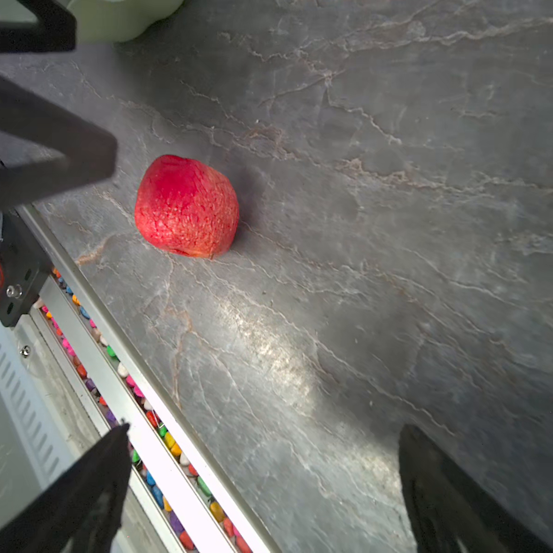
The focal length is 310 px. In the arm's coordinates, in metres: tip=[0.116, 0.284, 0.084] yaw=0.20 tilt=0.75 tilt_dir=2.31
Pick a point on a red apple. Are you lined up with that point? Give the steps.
Red apple: at (186, 200)
Going straight down, the gripper lands at: (322, 391)
Gap right in the picture ~ -0.051 m
Gap up in the picture ~ 0.088 m
Picture right, in the arm's axes = (cos(yaw), sin(yaw)) = (cos(0.20), sin(0.20)) = (0.980, 0.199)
Picture up, in the arm's axes = (-sin(yaw), cos(yaw)) = (-0.199, 0.980)
Move = gap right * picture right + gap up * picture up = -0.051 * (0.980, 0.199) + 0.088 * (-0.199, 0.980) = (-0.067, 0.076) m
Target = tip + move = (0.116, 0.284) + (-0.067, 0.076) = (0.049, 0.360) m
Length of the move = sqrt((-0.067)**2 + 0.076**2) = 0.101 m
Lined up (within 0.02 m)? 0.101 >= 0.02, so no
